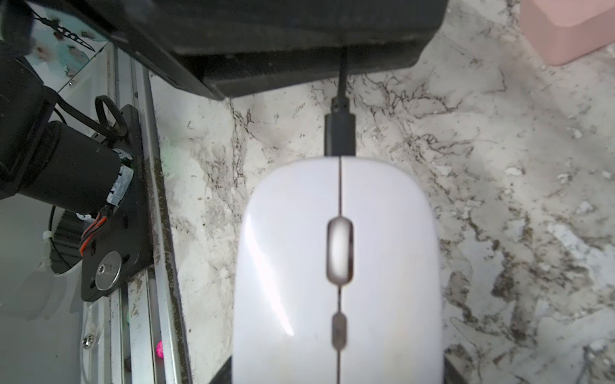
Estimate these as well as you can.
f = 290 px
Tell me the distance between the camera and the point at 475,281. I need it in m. 0.134
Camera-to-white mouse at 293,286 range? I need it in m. 0.073
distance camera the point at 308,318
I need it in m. 0.070
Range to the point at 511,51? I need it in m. 0.171
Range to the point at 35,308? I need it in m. 0.294
